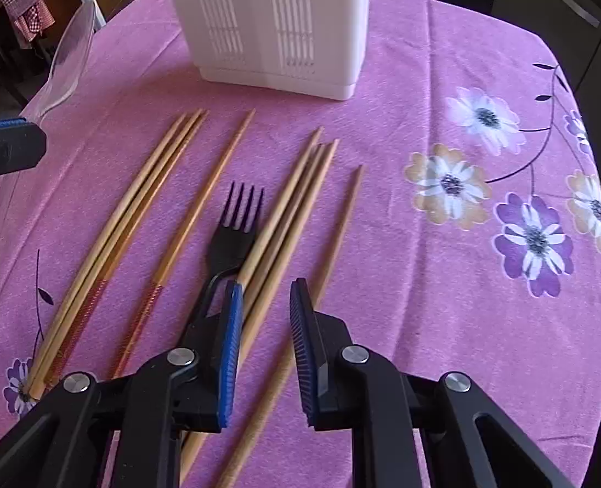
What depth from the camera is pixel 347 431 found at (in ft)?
0.492

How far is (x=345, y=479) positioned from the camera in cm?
14.0

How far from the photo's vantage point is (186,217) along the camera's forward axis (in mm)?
201

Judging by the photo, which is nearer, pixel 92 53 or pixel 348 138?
pixel 348 138

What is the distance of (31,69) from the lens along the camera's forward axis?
148.7 centimetres

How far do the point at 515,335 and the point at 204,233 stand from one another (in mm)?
198

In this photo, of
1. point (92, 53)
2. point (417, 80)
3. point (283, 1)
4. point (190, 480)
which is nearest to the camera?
point (190, 480)

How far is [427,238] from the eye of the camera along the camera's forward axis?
0.192 meters

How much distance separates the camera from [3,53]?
1.271 m

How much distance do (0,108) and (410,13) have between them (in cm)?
240.1

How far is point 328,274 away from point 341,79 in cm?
13.7

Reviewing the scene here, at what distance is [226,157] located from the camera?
0.217 m

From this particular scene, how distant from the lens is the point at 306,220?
19.7 centimetres

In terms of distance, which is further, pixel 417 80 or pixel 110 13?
pixel 110 13

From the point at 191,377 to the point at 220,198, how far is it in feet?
0.491

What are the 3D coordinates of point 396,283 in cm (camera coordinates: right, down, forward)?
(5.3, 2.2, 18.1)

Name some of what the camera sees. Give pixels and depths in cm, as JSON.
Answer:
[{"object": "pink flowered cloth", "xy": [429, 316], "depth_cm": 17.2}]

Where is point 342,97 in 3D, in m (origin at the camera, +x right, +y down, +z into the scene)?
(0.033, -0.108, 0.235)
